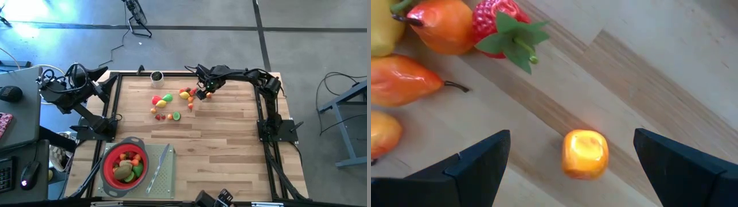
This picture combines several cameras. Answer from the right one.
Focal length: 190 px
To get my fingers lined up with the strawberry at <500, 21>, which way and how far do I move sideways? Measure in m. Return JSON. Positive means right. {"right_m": -0.036}
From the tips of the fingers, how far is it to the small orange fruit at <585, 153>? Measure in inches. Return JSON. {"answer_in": 0.5}
